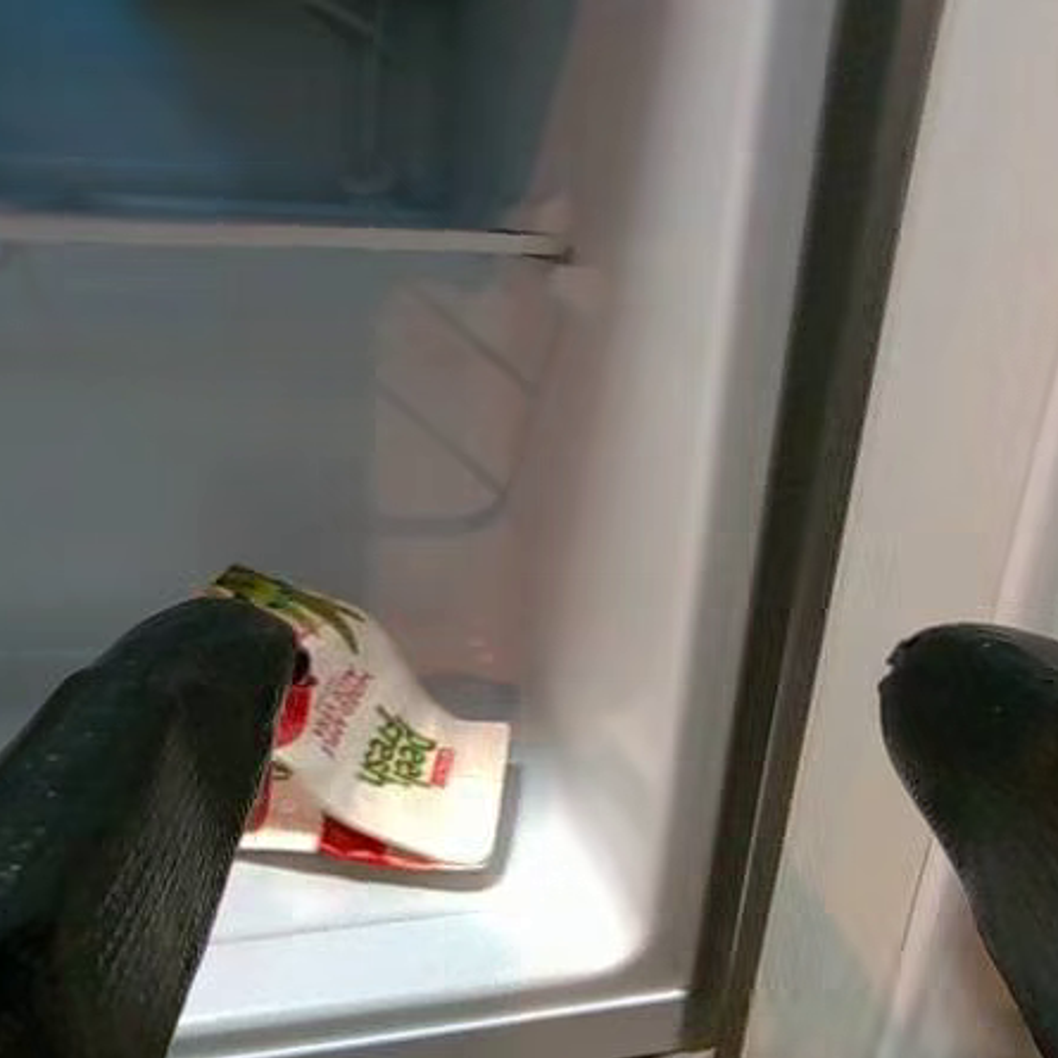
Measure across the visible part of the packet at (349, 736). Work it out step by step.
Real span ~ 7.9 cm
Edges: (335, 857), (364, 614)
Apparent span = sqrt((364 - 335)**2 + (857 - 614)**2) = 245 px
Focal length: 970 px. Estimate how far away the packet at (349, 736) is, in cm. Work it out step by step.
Depth = focal length * real span / apparent span = 970 * 7.9 / 245 = 31.3 cm
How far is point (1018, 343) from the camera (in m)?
0.122
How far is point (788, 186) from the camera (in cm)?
17.5
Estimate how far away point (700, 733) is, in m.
0.215
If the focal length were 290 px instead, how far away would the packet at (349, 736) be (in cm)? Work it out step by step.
Depth = focal length * real span / apparent span = 290 * 7.9 / 245 = 9.4 cm
